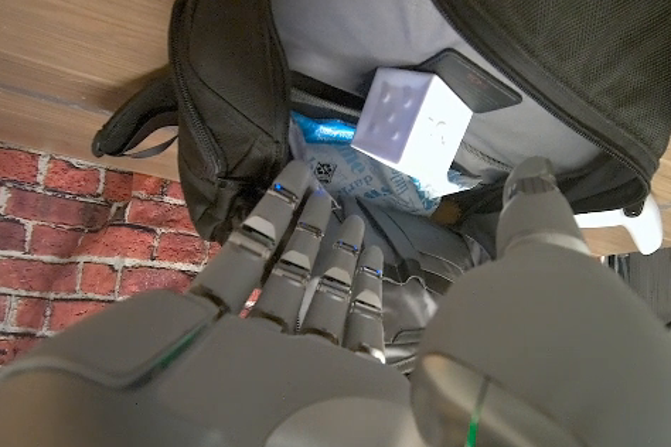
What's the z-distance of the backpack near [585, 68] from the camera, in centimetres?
About 15.0 centimetres.
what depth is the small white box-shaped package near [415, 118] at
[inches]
About 7.6 inches.
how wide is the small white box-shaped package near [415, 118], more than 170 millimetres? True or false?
False.
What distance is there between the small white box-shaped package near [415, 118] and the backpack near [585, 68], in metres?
About 0.085 metres.
